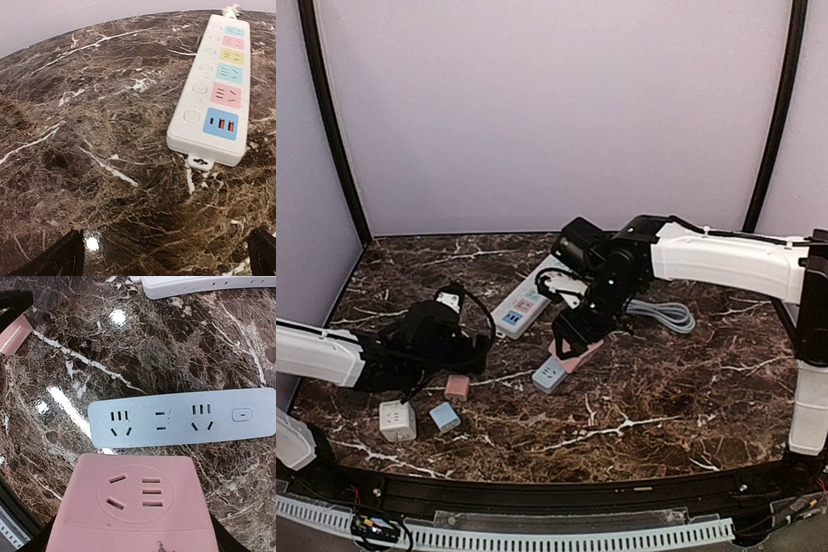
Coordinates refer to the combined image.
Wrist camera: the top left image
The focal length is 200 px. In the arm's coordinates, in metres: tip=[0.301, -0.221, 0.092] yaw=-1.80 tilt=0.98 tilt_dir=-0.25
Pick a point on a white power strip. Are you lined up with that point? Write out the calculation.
White power strip: at (215, 92)
Going straight down, the gripper lands at: (167, 246)
Gap right in the picture ≈ 0.057 m
Gap up in the picture ≈ 0.154 m
Picture right, in the arm's axes = (cos(yaw), sin(yaw)) = (cos(-1.80), sin(-1.80)) = (-0.227, -0.974)
Picture up, in the arm's axes = (-sin(yaw), cos(yaw)) = (0.974, -0.227)
Move = gap right · picture right + gap up · picture up = 0.057 · (-0.227, -0.974) + 0.154 · (0.974, -0.227) = (0.137, -0.090) m
Goal = tip + move = (0.301, -0.221) + (0.137, -0.090) = (0.438, -0.311) m
Distance to move = √(0.137² + (-0.090)²) = 0.164 m
Lined up (within 0.02 m)? 0.164 ≥ 0.02, so no
